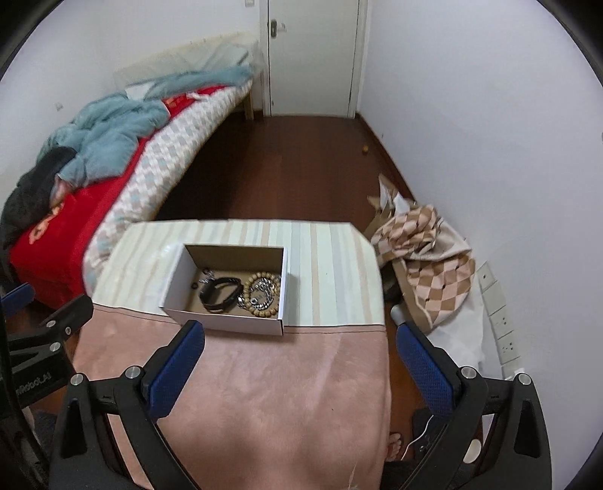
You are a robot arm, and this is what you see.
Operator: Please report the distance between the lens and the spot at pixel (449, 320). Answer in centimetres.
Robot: 62.4cm
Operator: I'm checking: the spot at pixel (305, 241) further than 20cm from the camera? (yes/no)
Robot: Yes
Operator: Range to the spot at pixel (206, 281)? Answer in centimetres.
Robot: 39.0cm
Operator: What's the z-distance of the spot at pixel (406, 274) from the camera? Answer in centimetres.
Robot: 66.5cm
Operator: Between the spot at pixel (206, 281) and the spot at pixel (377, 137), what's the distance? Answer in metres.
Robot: 1.765m
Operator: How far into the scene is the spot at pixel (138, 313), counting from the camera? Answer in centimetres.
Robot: 34.5cm
